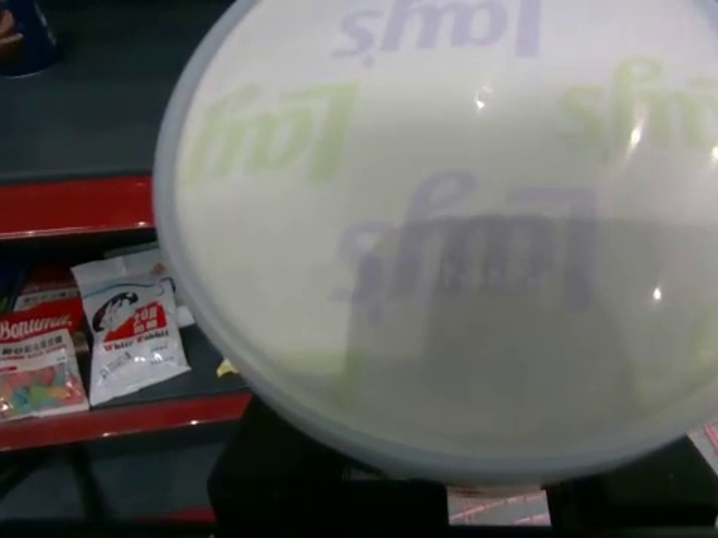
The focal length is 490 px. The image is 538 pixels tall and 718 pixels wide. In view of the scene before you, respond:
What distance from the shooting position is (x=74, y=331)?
2.467 feet

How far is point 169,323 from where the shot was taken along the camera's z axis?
0.755m

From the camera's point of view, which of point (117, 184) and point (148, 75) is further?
point (148, 75)

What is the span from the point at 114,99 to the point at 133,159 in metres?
0.099

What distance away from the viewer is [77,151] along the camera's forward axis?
40.5 centimetres

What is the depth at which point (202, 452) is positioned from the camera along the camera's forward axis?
1069mm

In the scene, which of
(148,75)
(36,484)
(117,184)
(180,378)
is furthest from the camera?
(36,484)

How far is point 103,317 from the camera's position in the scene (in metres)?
0.754

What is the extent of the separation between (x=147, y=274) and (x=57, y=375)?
7.24 inches

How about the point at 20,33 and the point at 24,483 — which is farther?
the point at 24,483

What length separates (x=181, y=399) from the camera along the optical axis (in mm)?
727

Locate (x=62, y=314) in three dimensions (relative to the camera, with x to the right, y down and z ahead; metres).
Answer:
(-0.434, 0.067, 0.761)

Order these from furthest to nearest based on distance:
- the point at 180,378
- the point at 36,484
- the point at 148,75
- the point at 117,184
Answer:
the point at 36,484
the point at 180,378
the point at 148,75
the point at 117,184

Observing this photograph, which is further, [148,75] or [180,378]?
[180,378]

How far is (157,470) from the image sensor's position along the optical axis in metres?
1.056

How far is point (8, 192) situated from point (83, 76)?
15.5 centimetres

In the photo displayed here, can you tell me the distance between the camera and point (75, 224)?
0.398 m

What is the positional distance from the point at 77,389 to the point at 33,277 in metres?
0.234

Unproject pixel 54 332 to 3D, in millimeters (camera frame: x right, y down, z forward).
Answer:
(-434, 92, 744)

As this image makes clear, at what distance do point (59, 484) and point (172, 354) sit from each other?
559 millimetres

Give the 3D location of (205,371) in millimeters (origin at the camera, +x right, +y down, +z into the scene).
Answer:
(-222, 151, 744)

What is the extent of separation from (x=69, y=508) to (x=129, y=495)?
107 mm

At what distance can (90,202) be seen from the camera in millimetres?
391
